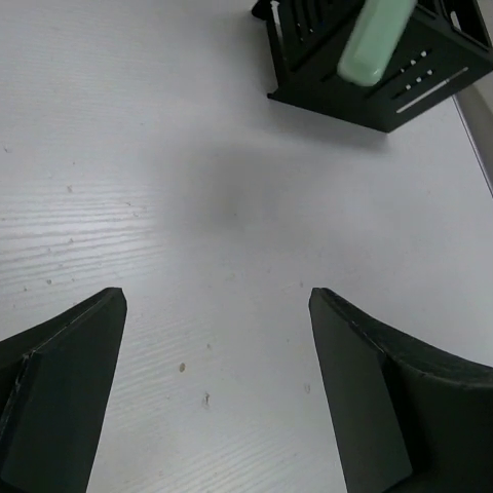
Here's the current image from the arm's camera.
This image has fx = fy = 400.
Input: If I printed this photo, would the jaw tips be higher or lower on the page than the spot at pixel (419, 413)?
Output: The jaw tips are higher in the photo.
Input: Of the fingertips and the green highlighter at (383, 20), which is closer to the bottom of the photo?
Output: The fingertips are nearer the bottom of the photo than the green highlighter at (383, 20).
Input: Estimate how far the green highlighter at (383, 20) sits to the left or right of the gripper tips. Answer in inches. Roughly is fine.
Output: That's 3 in right.
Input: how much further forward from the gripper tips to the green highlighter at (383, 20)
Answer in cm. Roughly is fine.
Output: Approx. 13 cm.
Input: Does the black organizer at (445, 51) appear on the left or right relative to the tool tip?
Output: Pretty sure it's right.
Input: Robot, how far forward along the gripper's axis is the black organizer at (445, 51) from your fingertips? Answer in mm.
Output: 279 mm forward.
